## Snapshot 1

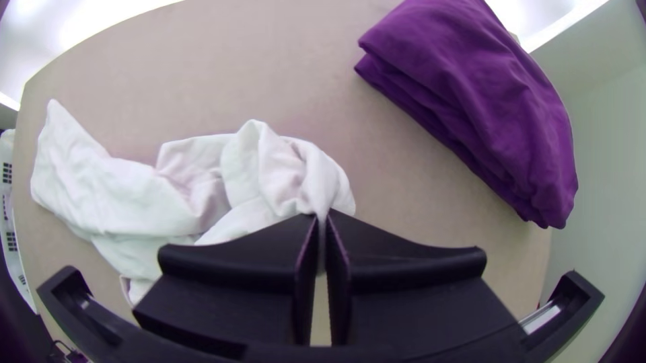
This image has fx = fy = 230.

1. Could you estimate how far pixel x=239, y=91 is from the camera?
Looks like 21.7 centimeters.
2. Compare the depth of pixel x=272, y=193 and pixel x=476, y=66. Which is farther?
Pixel x=476, y=66, I'd say.
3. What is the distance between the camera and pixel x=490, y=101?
The camera is 16.8 centimeters from pixel x=490, y=101.
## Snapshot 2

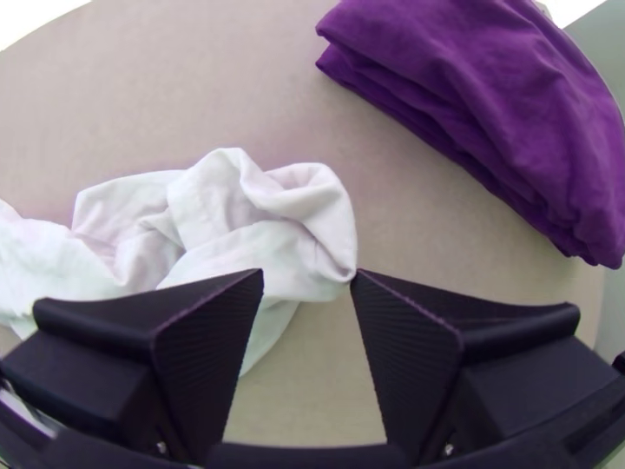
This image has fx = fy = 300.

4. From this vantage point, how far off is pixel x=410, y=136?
Somewhere near 21.4 centimeters.
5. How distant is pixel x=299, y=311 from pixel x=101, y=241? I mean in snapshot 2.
14.8 centimeters
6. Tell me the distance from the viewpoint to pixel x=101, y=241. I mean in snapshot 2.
16.4 centimeters from the camera.
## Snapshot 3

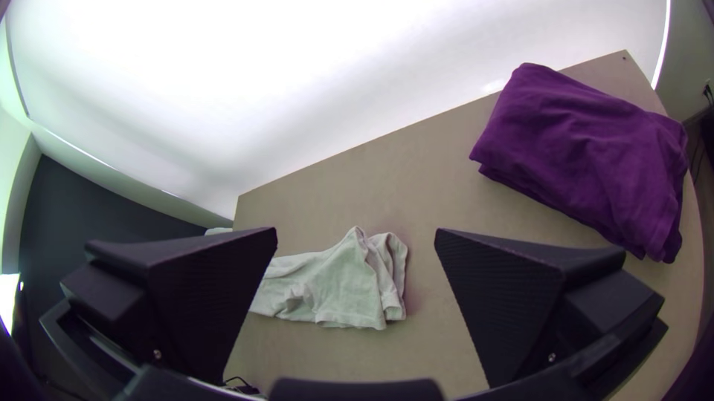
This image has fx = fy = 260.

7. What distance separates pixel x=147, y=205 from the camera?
It's roughly 124.8 centimeters from the lens.
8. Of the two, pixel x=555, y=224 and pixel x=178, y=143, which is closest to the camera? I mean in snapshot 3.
Pixel x=555, y=224.
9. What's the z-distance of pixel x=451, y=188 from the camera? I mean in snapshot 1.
Depth: 22.7 centimeters.
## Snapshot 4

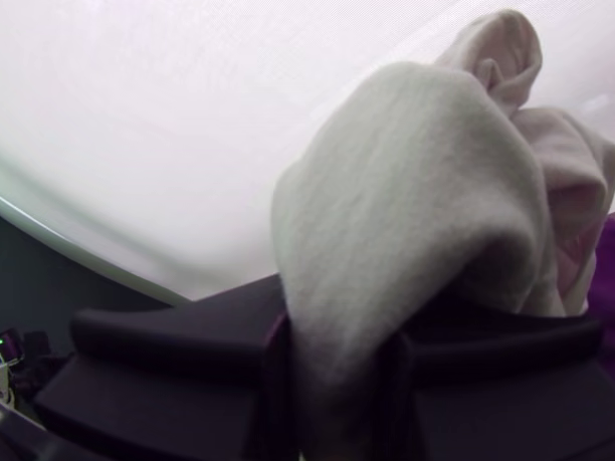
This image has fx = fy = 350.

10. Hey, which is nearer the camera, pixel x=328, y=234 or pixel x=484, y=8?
Pixel x=328, y=234 is closest.
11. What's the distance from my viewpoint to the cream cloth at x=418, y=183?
It's 6.0 centimeters away.
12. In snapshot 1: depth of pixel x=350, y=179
The camera is 21.6 centimeters from pixel x=350, y=179.
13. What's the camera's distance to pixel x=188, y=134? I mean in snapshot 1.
Depth: 20.5 centimeters.
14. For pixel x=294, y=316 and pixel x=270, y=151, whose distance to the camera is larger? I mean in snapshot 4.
I'd go with pixel x=270, y=151.
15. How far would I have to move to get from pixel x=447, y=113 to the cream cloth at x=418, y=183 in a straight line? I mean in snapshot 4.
Somewhere around 1.5 centimeters.
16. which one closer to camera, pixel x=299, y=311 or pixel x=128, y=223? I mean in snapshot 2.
Pixel x=128, y=223, by the look of it.
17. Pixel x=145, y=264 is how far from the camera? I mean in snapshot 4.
Somewhere near 102.2 centimeters.
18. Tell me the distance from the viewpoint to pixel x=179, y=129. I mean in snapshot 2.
It's roughly 19.5 centimeters from the lens.
